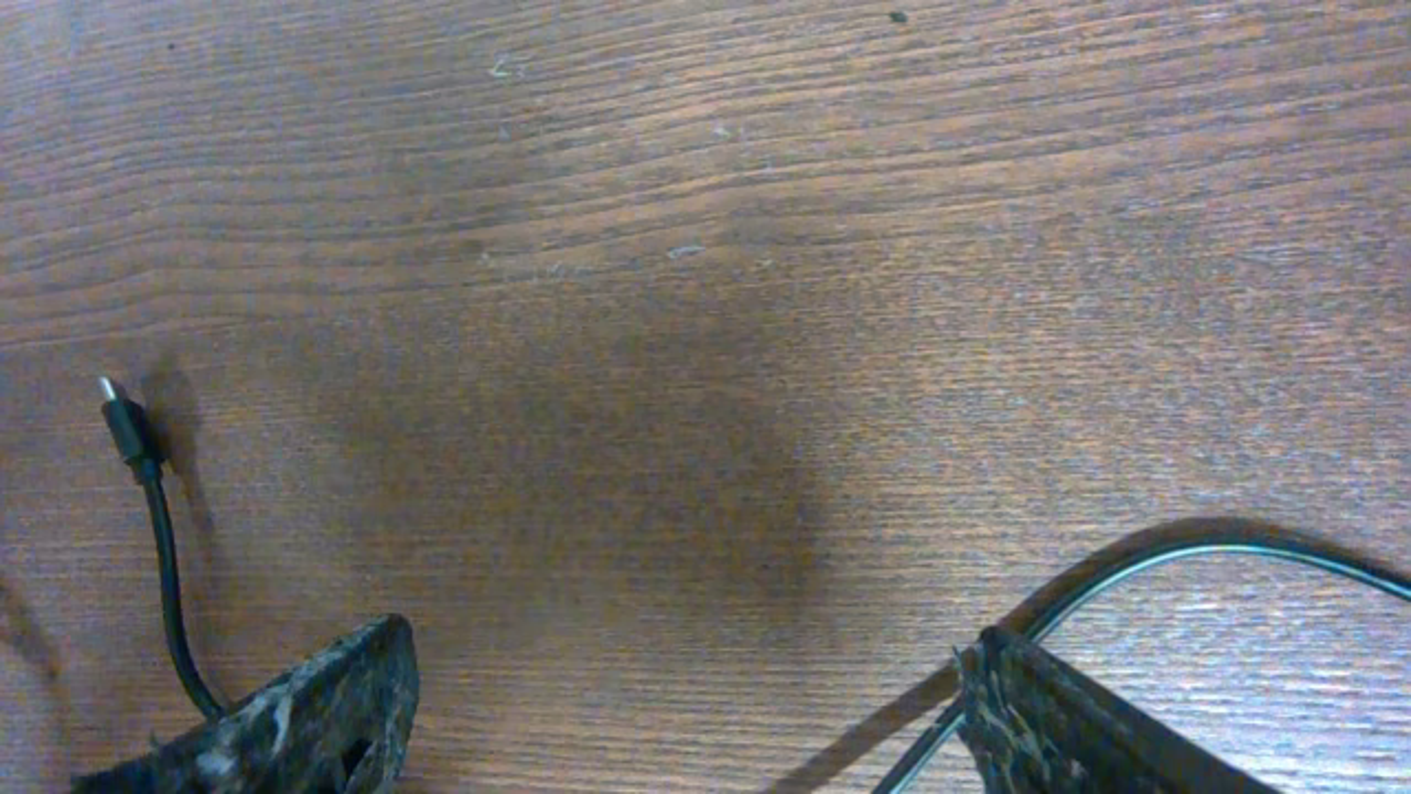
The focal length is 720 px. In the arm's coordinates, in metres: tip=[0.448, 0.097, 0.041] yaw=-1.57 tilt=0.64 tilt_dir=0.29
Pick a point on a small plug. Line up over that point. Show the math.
Small plug: pixel (135, 440)
Going straight down, the gripper lands at: (751, 617)
Error right in the image ≈ -0.149 m
Error up in the image ≈ 0.037 m
Image right, in the arm's axes = (cos(yaw), sin(yaw)) = (cos(-1.57), sin(-1.57)) = (0.001, -1.000)
Image up, in the arm's axes = (-sin(yaw), cos(yaw)) = (1.000, 0.001)
Move = error right × image right + error up × image up = -0.149 × (0.001, -1.000) + 0.037 × (1.000, 0.001) = (0.037, 0.149) m
Goal = tip + move = (0.448, 0.097) + (0.037, 0.149) = (0.485, 0.246) m
Distance to move = √(0.037² + 0.149²) = 0.154 m
Already lined up (within 0.02 m)? 0.154 ≥ 0.02, so no
